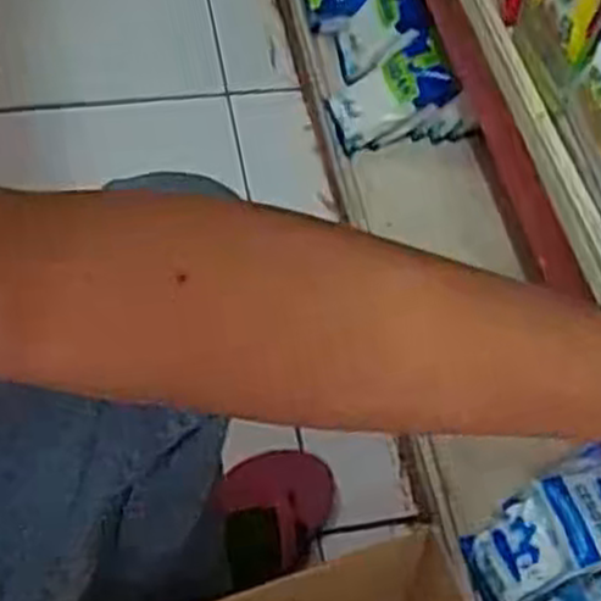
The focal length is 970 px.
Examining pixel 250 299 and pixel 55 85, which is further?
pixel 55 85

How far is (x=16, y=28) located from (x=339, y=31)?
52.4 centimetres

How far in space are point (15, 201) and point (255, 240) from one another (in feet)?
0.259

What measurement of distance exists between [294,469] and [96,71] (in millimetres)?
728

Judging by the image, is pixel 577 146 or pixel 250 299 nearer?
pixel 250 299

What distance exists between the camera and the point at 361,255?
12.52 inches

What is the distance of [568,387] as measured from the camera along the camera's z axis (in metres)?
0.307

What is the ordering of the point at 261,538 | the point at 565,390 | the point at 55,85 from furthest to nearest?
the point at 55,85 → the point at 261,538 → the point at 565,390

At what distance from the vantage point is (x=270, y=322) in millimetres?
315

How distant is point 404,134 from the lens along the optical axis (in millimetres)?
1114

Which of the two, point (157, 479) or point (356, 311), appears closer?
point (356, 311)

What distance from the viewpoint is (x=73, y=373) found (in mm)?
329

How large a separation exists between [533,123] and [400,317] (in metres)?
0.288

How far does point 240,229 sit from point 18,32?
1243 mm

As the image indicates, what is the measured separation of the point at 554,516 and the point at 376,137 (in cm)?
49.8

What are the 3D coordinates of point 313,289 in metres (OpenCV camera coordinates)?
(0.004, -0.004, 0.313)

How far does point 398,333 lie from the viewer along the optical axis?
31.0cm

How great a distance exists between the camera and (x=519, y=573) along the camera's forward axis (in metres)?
0.796

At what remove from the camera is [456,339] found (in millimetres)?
307

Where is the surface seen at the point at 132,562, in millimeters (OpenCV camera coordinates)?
(-105, 164, 623)

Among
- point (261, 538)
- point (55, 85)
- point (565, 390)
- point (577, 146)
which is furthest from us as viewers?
point (55, 85)

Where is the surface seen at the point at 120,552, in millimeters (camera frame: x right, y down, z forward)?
(-112, 156, 615)

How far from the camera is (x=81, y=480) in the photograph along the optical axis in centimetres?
48.5
